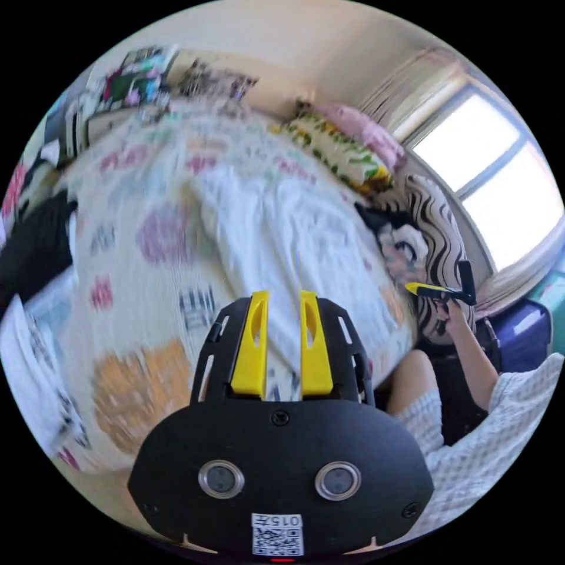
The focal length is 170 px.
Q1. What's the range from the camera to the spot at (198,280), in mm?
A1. 300mm from the camera.

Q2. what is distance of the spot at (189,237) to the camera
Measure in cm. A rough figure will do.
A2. I'd estimate 32cm.

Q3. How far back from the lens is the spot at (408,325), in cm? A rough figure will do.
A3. 65cm, roughly.

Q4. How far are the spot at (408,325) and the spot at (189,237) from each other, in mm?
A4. It's about 912mm.

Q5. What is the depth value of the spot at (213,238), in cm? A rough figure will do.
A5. I'd estimate 35cm.

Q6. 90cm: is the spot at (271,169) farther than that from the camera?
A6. Nope.

